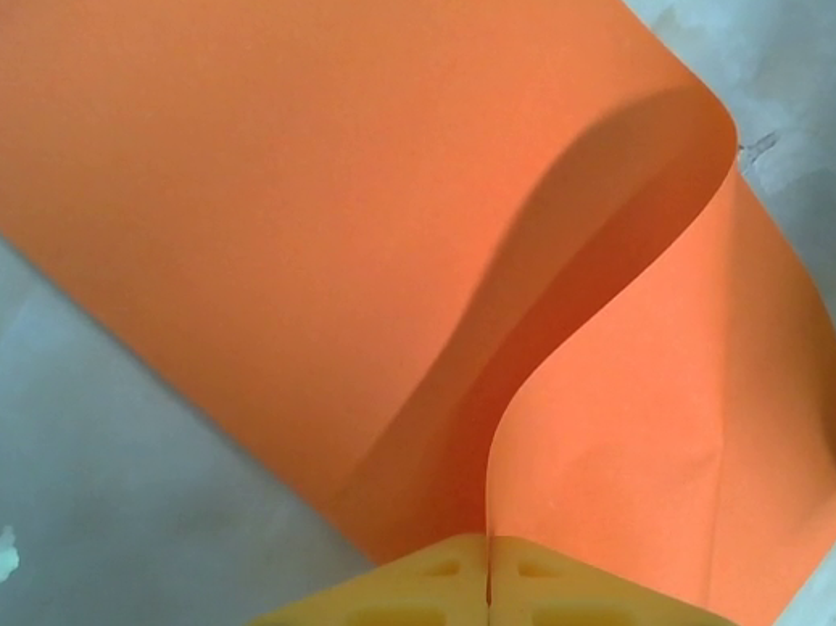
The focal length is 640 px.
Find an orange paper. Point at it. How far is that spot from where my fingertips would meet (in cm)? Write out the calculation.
Where the fingertips would meet: pixel (491, 566), depth ≈ 9.4 cm
Orange paper: pixel (355, 184), depth ≈ 9.4 cm
Ahead = object depth - fingertip depth = 9.4 - 9.4 = 0.0 cm
Right of the fingertips ≈ -2.0 cm
Down from the fingertips ≈ -5.7 cm
Distance = √(ahead² + right² + down²) = √(0.0² + (-2.0)² + (-5.7)²) = 6.0 cm
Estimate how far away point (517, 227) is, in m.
0.105
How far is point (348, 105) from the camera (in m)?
0.093
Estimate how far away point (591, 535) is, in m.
0.114
